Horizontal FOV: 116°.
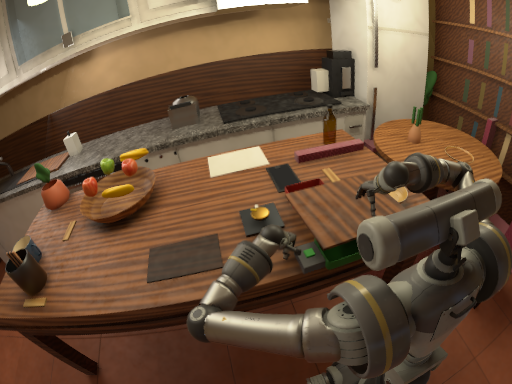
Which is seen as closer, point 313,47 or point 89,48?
point 89,48

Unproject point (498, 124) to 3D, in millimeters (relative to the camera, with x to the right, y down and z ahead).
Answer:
(2378, -662, 1604)

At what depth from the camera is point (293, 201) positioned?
1011mm

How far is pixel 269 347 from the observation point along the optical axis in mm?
414

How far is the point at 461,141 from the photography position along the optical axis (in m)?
1.67

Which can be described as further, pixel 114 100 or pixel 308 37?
pixel 308 37

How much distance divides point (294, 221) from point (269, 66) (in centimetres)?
226.5

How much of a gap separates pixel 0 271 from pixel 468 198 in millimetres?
4260

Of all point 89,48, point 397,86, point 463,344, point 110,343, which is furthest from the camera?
point 397,86

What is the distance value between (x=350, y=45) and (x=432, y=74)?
1117mm

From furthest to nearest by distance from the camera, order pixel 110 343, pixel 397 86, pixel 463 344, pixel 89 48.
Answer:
pixel 397 86 → pixel 89 48 → pixel 110 343 → pixel 463 344

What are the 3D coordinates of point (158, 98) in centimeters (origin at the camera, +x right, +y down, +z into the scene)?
(-109.9, -105.4, 257.7)

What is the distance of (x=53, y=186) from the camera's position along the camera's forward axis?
4.262ft

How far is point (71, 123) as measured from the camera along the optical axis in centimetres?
241.1

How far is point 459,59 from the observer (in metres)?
1.86

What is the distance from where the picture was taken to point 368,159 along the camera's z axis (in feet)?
4.43

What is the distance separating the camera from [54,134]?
2.40m

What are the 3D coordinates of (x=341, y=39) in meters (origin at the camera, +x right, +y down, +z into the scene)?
(0.905, -1.613, 2.237)

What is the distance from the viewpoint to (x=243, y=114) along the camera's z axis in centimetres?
209.0

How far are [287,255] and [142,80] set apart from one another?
2.53 meters

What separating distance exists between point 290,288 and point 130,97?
264.5 cm

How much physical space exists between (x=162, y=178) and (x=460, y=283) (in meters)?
1.48

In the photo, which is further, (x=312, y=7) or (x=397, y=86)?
(x=312, y=7)
